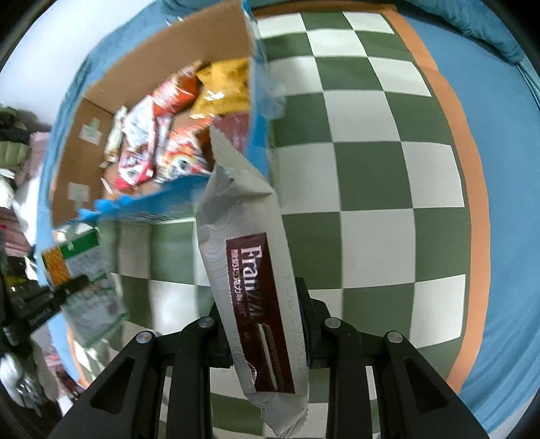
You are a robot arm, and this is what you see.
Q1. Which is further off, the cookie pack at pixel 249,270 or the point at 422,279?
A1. Of the two, the cookie pack at pixel 249,270 and the point at 422,279, the farther is the point at 422,279.

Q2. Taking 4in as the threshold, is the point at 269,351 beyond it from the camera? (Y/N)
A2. N.

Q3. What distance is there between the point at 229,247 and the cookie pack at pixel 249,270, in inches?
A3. The 3D distance between the point at 229,247 and the cookie pack at pixel 249,270 comes to 0.4in.

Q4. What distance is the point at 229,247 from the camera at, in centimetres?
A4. The point at 229,247 has a depth from the camera of 7.0cm.

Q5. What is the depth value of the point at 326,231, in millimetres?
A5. In this image, the depth of the point at 326,231 is roughly 171mm.

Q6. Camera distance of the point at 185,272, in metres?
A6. The camera is separated from the point at 185,272 by 0.204m.

